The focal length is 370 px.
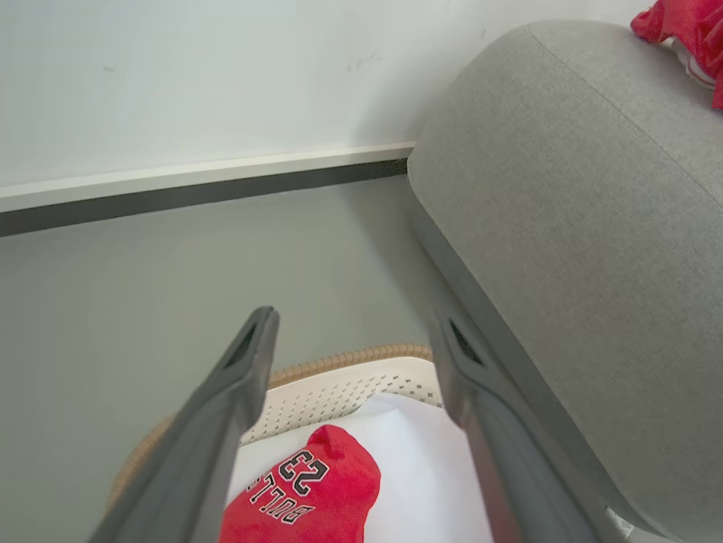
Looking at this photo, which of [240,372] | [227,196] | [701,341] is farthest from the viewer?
[227,196]

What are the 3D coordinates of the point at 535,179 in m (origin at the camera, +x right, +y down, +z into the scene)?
(0.176, -0.093, 0.382)

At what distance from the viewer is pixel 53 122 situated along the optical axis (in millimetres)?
356

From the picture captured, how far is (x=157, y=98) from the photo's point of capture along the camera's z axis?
39.3cm

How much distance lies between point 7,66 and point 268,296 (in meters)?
0.341

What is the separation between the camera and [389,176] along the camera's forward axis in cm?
71.5

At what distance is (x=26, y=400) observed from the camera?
1.078ft

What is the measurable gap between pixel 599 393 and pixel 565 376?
0.112ft

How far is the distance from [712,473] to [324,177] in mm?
591

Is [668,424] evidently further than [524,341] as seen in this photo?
No

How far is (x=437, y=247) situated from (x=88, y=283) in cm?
45.4

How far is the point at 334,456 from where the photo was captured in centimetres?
30.5

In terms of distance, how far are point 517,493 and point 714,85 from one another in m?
0.467

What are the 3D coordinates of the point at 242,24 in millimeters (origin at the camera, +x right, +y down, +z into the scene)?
(-123, -255, 377)

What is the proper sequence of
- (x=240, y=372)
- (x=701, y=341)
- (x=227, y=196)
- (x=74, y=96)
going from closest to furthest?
(x=240, y=372) → (x=701, y=341) → (x=74, y=96) → (x=227, y=196)

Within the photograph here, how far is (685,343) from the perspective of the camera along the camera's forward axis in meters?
0.300

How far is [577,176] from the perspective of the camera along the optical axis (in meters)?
0.351

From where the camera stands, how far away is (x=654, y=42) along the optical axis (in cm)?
39.0

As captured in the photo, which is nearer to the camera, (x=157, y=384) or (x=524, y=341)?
(x=157, y=384)

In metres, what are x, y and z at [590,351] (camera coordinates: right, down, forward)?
(0.226, 0.079, 0.365)

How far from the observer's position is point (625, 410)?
1.142 feet

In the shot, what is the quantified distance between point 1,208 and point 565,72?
24.27 inches

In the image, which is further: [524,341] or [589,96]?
[524,341]
